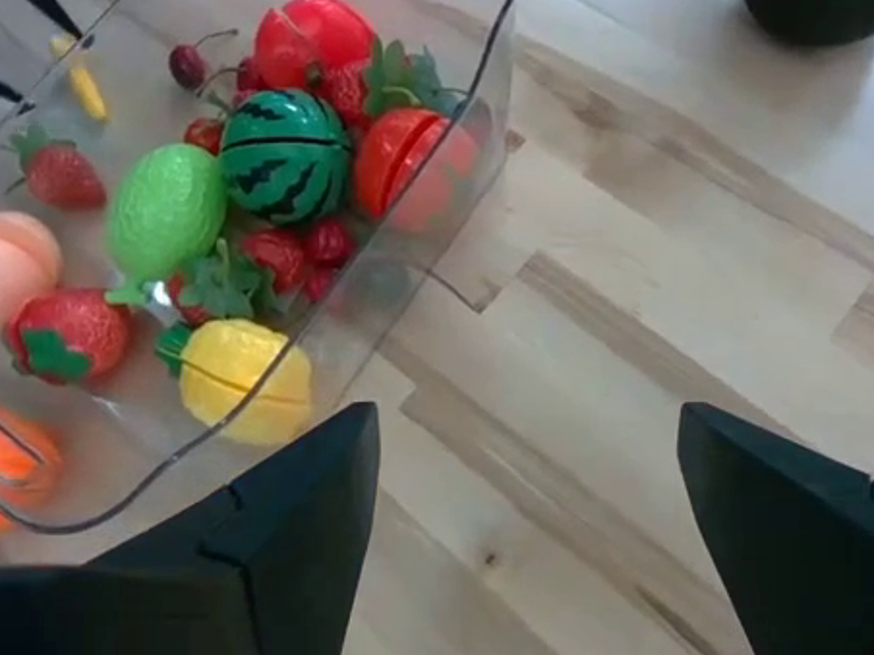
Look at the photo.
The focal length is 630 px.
Input: Which way should someone move the small watermelon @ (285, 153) so it appears centred left-to-right in the photo, with the camera unchanged? Return JSON.
Output: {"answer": "right"}
Input: Tell me whether the produce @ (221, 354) needs to go down or up in the image to reach the small watermelon. Return JSON.
Output: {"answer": "up"}
Input: Tell me: right or left, which direction moves the gripper away from the produce? Return JSON.
Output: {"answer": "right"}
